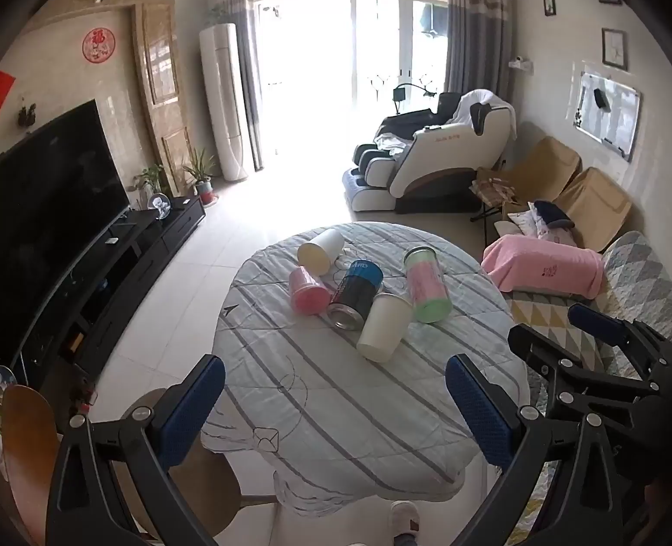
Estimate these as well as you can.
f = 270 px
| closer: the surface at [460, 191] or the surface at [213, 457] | surface at [213, 457] |
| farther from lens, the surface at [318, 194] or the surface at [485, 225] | surface at [318, 194] |
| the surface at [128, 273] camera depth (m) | 1.24 |
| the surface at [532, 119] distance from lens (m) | 1.57 |
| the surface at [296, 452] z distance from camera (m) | 0.29 |
